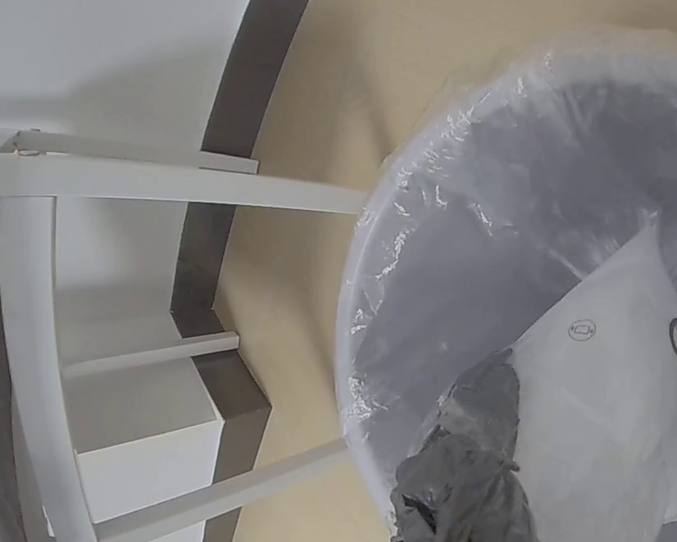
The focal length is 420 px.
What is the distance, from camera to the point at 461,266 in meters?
0.206

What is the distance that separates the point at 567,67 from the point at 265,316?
687mm

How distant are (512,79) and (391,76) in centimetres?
42.1

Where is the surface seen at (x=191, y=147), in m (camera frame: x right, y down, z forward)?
(-0.254, -0.207, 0.725)

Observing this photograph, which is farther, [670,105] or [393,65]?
[393,65]

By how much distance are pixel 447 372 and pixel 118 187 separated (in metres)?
0.267

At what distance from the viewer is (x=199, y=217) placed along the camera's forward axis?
0.811m

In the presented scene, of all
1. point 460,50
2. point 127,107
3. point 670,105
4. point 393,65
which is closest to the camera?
point 670,105

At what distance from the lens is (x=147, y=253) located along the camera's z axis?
79.0 centimetres

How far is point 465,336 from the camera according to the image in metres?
0.220

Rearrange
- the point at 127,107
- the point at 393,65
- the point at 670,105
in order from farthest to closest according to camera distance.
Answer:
the point at 127,107 → the point at 393,65 → the point at 670,105

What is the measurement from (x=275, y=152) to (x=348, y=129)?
0.621 ft

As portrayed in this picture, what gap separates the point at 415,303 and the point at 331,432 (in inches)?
18.65

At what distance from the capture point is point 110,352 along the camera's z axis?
2.401 ft

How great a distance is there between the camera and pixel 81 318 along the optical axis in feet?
2.533

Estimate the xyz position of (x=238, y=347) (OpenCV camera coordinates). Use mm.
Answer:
(-201, 146, 850)

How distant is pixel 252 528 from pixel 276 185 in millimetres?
846

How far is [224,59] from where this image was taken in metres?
0.670

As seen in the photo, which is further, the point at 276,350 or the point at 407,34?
the point at 276,350

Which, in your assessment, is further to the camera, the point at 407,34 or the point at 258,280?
the point at 258,280

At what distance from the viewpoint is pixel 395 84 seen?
50.8 centimetres

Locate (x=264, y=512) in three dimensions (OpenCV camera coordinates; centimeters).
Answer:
(-18.2, 50.1, 84.4)

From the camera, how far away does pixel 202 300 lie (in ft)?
3.004
